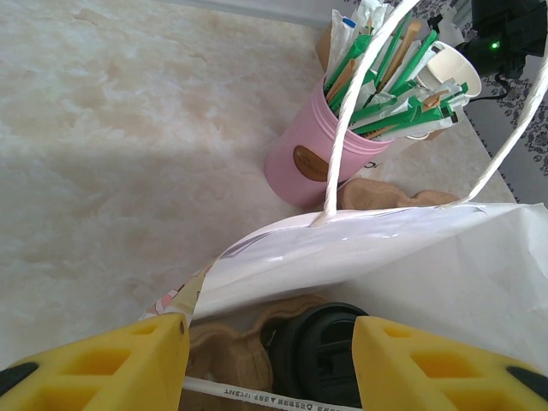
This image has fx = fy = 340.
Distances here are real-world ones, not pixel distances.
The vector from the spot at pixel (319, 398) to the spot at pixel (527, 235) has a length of 17.2 cm.
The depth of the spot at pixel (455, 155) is 66.3 cm.
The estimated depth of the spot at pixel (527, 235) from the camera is 19.8 cm.
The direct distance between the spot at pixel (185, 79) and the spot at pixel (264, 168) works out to 17.3 cm.
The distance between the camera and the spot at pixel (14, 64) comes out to 39.3 cm.
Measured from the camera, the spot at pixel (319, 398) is 23.9 cm away.
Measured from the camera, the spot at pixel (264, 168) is 46.7 cm away.
